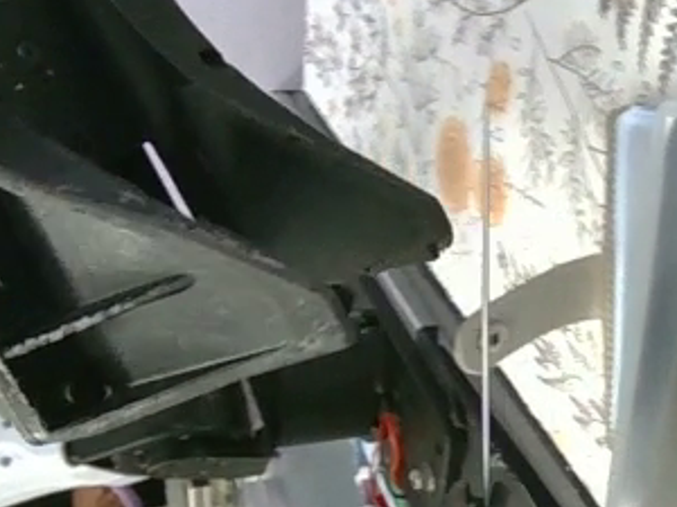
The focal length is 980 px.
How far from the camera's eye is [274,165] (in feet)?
0.83

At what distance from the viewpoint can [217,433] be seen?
0.44 m

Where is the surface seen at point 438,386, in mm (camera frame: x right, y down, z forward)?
(46, 61, 443)

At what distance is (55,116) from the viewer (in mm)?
257

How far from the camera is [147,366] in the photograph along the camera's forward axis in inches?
9.08

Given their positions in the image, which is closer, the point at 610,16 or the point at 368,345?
the point at 610,16

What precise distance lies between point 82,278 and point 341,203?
0.207 feet

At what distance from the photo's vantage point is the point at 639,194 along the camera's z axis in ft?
0.64

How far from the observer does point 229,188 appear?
26.5 centimetres

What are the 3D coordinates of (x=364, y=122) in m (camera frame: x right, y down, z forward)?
(0.016, -0.069, 0.539)

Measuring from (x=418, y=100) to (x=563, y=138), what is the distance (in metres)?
0.14

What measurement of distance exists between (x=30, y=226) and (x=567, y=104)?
0.17m

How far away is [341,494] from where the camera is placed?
64.1 cm

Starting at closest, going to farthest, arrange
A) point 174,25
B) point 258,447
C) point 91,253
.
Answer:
1. point 91,253
2. point 174,25
3. point 258,447

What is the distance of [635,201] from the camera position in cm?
19.7

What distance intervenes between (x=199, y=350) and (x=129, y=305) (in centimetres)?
1.8

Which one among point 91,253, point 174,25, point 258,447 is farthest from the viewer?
point 258,447

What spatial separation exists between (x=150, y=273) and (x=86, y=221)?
17 mm

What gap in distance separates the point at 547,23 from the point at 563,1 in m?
0.01

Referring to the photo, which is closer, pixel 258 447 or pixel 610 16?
pixel 610 16

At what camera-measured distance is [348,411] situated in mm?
483

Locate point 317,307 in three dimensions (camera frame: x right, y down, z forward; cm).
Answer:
(-0.4, 1.1, 20.3)
